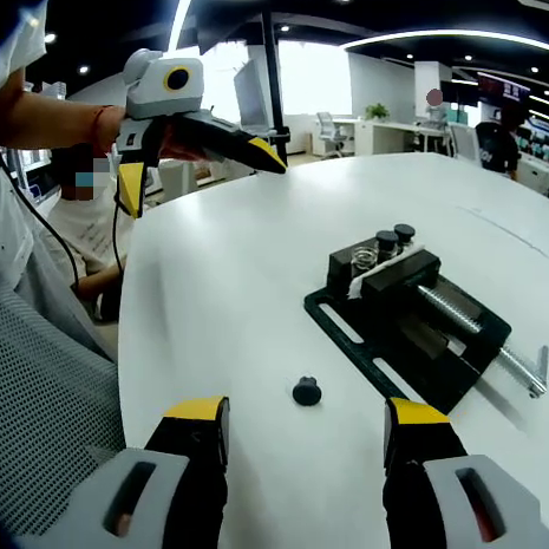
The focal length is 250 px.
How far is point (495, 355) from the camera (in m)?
0.12
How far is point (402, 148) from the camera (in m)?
3.52
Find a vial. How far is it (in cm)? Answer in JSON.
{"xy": [385, 236], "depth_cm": 18.7}
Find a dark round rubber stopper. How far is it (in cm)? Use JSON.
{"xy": [306, 392], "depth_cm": 14.5}
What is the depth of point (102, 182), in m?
0.66
